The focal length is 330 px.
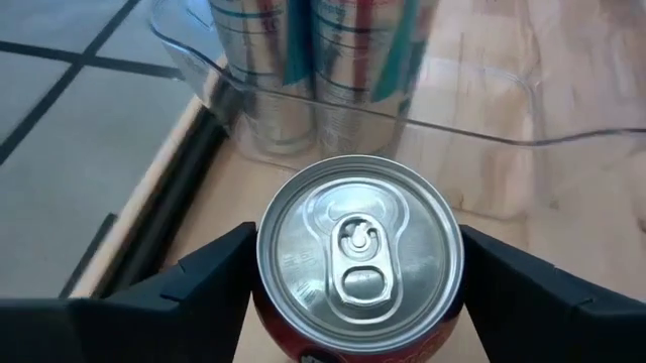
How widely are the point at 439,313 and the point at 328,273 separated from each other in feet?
0.091

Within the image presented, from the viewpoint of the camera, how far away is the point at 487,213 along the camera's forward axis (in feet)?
0.714

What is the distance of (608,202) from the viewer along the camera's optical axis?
0.729 ft

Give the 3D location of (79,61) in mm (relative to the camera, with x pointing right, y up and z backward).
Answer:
(-1031, 518, -1348)

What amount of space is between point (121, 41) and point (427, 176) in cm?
164.1

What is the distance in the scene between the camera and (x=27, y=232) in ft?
3.312

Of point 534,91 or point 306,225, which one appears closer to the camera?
point 306,225

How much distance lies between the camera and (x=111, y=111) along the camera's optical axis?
4.090ft

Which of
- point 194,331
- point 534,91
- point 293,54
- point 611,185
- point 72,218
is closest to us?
point 194,331

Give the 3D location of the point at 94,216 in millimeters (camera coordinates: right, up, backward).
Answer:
(-739, -100, -1031)

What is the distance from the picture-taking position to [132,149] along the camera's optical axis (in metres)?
1.160

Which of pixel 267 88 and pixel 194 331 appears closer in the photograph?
pixel 194 331

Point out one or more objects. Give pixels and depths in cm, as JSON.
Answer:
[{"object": "red soda can", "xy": [359, 251], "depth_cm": 8.2}]

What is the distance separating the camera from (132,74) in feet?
4.382

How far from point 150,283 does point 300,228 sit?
0.036 metres

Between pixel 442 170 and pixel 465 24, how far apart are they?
17.5 cm

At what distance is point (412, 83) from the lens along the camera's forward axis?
0.193m

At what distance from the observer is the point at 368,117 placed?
0.653 feet
